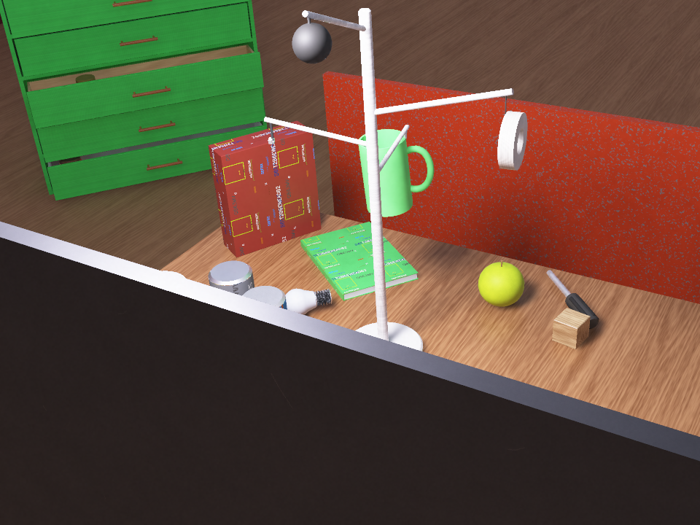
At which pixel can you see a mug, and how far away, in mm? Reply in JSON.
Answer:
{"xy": [394, 173], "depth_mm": 1303}

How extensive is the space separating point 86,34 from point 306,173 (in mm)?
1804

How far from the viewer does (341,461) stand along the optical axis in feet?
2.277

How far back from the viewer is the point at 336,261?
156.3 centimetres

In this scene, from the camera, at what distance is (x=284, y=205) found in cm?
162.2

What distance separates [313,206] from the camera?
5.436ft

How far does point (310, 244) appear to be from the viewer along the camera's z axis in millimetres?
1617

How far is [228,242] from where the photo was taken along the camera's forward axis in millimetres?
1633

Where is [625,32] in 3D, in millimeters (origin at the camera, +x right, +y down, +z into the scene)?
(1361, -1137, 4465)

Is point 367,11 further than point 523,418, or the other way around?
point 367,11

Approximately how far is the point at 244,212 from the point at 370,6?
149.60 inches

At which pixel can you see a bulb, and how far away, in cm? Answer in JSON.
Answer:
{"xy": [306, 300], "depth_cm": 143.1}

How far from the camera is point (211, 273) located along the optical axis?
1348 mm

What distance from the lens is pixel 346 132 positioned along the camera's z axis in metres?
1.971

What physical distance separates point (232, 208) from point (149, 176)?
6.093 ft

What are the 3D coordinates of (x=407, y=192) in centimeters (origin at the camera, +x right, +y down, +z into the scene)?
(8.4, -10.4, 133.2)

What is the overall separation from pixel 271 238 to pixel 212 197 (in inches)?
64.59

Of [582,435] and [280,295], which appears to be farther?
[280,295]

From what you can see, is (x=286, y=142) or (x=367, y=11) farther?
(x=286, y=142)
